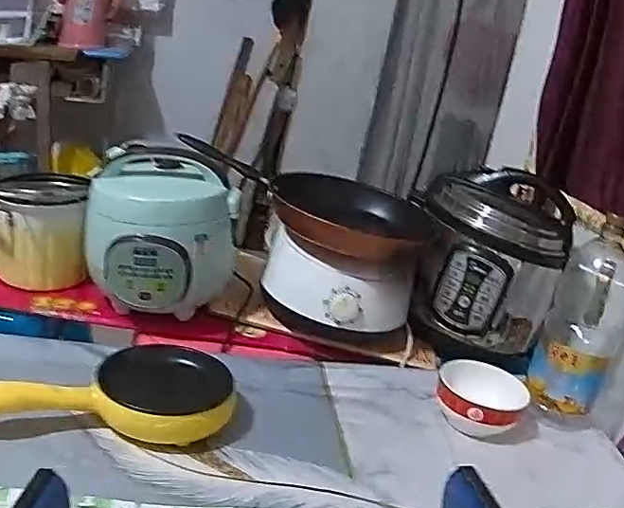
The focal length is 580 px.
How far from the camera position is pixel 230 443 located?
0.582 meters

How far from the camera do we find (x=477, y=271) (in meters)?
0.829

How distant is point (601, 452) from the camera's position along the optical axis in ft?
2.249

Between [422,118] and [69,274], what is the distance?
176.1cm

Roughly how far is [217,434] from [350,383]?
223 millimetres

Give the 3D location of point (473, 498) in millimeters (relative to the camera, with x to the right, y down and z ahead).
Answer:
(32, 46, 103)

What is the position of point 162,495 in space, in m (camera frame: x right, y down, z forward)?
(-0.132, 0.214, 0.477)

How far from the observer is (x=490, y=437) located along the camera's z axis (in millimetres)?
681

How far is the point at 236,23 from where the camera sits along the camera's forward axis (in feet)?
7.069

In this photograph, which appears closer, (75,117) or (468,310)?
(468,310)

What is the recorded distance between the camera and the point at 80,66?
1.794 m

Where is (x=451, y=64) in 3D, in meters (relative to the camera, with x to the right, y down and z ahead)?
(0.570, -0.773, 2.243)

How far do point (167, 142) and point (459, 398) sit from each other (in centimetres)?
190.4

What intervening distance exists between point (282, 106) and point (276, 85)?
3.63 inches

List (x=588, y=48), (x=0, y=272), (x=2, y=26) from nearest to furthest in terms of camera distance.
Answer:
(x=0, y=272) → (x=588, y=48) → (x=2, y=26)

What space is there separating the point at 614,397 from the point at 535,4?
84.0 centimetres

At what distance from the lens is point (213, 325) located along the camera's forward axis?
819mm

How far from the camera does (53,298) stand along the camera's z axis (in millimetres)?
798

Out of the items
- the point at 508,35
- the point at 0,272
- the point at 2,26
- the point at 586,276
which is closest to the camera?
the point at 586,276

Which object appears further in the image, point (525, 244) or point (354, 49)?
point (354, 49)

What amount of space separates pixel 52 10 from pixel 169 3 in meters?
0.486

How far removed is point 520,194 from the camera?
93.4 cm

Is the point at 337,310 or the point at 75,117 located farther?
the point at 75,117
